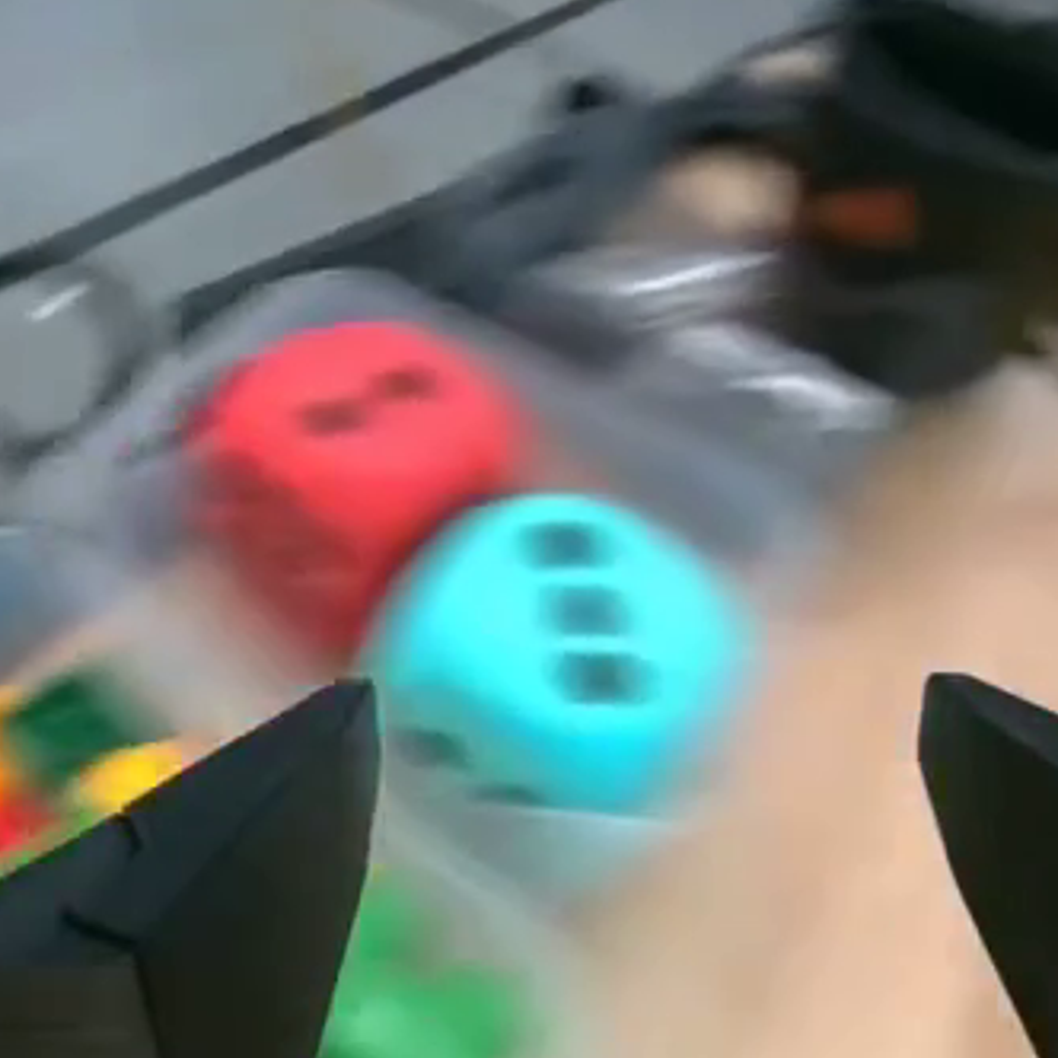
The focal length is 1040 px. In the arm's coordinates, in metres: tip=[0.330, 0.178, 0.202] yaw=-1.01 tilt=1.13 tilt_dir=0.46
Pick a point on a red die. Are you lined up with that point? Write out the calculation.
Red die: at (348, 454)
Where the gripper would land if lowered straight down: below the image
Gap right in the image ≈ -0.044 m
Gap up in the image ≈ 0.157 m
Image right, in the arm's axes = (cos(yaw), sin(yaw)) = (cos(-1.01), sin(-1.01)) = (0.532, -0.847)
Image up, in the arm's axes = (-sin(yaw), cos(yaw)) = (0.847, 0.532)
Move = gap right * image right + gap up * image up = -0.044 * (0.532, -0.847) + 0.157 * (0.847, 0.532) = (0.110, 0.121) m
New position = tip + move = (0.330, 0.178) + (0.110, 0.121) = (0.440, 0.299) m
Distance to move = sqrt(0.110^2 + 0.121^2) = 0.164 m
Lined up (within 0.02 m)? 0.164 >= 0.02, so no
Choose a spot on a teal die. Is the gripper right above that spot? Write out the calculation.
Teal die: at (552, 648)
Where the gripper would land if lowered straight down: below the image
Gap right in the image ≈ 0.014 m
Gap up in the image ≈ 0.099 m
Image right, in the arm's axes = (cos(yaw), sin(yaw)) = (cos(-1.01), sin(-1.01)) = (0.532, -0.847)
Image up, in the arm's axes = (-sin(yaw), cos(yaw)) = (0.847, 0.532)
Move = gap right * image right + gap up * image up = 0.014 * (0.532, -0.847) + 0.099 * (0.847, 0.532) = (0.091, 0.041) m
New position = tip + move = (0.330, 0.178) + (0.091, 0.041) = (0.421, 0.219) m
Distance to move = sqrt(0.091^2 + 0.041^2) = 0.100 m
Lined up (within 0.02 m)? 0.100 >= 0.02, so no
